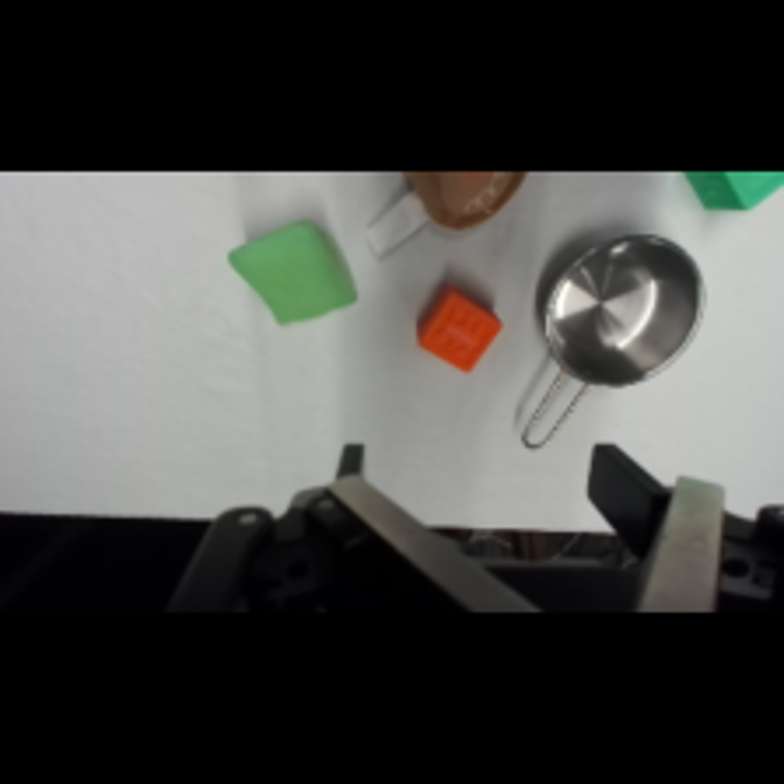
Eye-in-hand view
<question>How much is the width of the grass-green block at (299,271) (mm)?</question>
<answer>82mm or so.</answer>
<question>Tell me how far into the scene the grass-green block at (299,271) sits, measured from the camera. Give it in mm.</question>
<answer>370mm, roughly.</answer>
